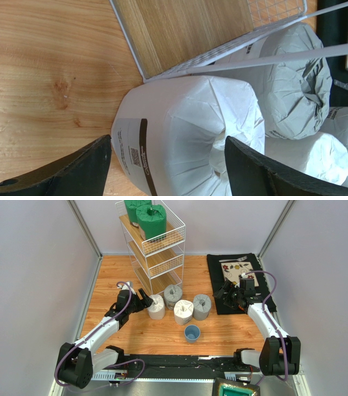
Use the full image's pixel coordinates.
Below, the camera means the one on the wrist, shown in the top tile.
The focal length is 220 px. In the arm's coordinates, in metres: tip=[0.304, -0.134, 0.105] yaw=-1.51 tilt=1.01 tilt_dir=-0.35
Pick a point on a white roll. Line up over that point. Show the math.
White roll: at (189, 159)
Going straight down, the gripper lands at: (167, 142)
Offset right in the image: about 0.006 m
Offset up in the image: about -0.009 m
Image right, in the arm's axes = (cos(yaw), sin(yaw)) = (cos(-1.51), sin(-1.51)) = (0.061, -0.998)
Image up, in the arm's axes = (-sin(yaw), cos(yaw)) = (0.998, 0.061)
Move = offset right * image right + offset up * image up = 0.006 * (0.061, -0.998) + (-0.009) * (0.998, 0.061) = (-0.009, -0.007) m
Target = tip + move = (0.304, -0.134) + (-0.009, -0.007) = (0.295, -0.141) m
Distance to move = sqrt((-0.009)^2 + (-0.007)^2) = 0.011 m
Lined up before the move (within 0.02 m)? 0.011 < 0.02, so yes
